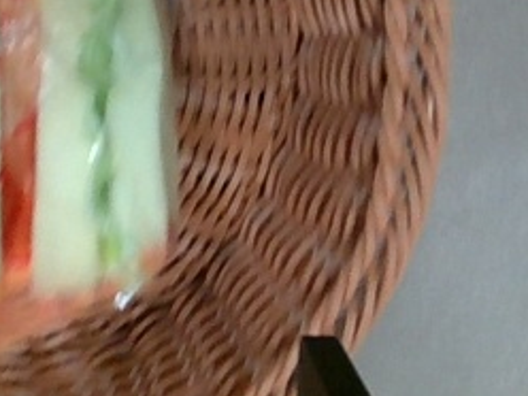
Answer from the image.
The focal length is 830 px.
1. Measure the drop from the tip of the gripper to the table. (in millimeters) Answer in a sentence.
I'd estimate 122 millimeters.
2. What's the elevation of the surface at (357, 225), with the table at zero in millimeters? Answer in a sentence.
It's 49 millimeters up.
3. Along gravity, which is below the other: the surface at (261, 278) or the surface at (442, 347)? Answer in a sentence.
It's the surface at (442, 347).
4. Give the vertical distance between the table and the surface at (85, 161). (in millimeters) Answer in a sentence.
Its height is 92 millimeters.
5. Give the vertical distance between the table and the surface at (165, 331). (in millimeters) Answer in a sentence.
Its height is 20 millimeters.
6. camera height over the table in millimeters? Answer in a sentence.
It's 270 millimeters up.
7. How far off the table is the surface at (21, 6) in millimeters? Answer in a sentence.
Its height is 88 millimeters.
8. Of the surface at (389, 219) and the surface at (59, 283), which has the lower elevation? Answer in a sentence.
It's the surface at (389, 219).
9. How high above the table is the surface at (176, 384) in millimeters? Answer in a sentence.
It's 34 millimeters up.
